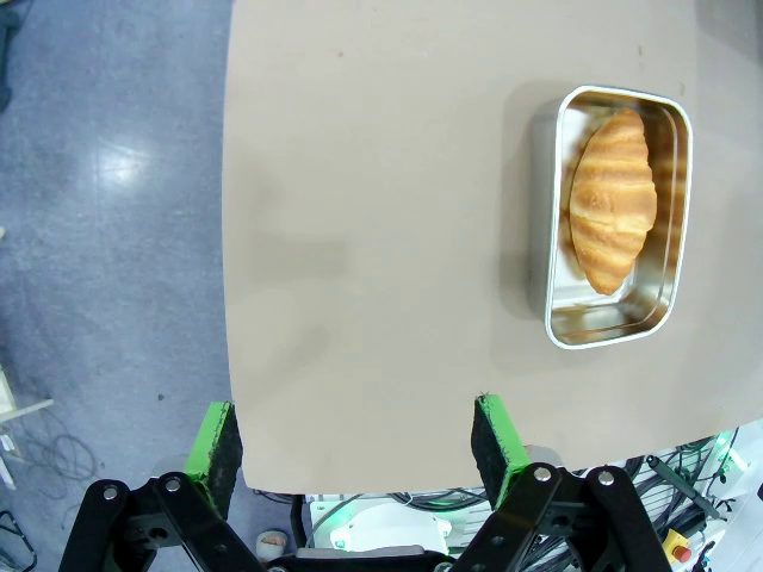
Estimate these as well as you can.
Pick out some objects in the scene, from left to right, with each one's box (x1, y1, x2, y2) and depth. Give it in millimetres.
- silver metal tray: [529, 86, 693, 349], 340 mm
- golden brown croissant: [570, 108, 657, 294], 262 mm

